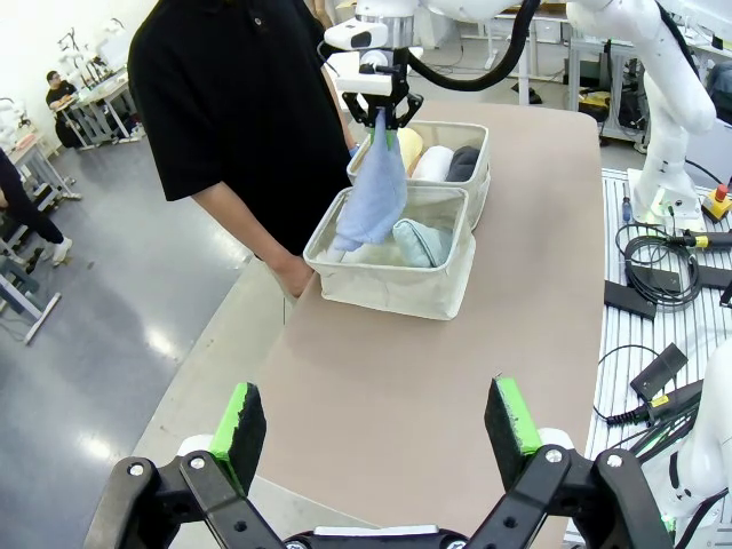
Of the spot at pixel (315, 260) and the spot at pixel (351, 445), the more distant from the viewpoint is the spot at pixel (315, 260).
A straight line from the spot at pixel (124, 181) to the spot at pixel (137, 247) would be 54 inches long.
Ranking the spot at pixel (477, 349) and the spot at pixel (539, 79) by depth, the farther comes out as the spot at pixel (539, 79).
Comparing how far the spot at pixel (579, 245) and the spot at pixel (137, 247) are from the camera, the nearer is the spot at pixel (579, 245).
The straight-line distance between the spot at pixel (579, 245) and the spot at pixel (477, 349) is 13 inches.
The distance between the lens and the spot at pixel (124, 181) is 141 inches.
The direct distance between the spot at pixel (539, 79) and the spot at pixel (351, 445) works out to 141 inches.
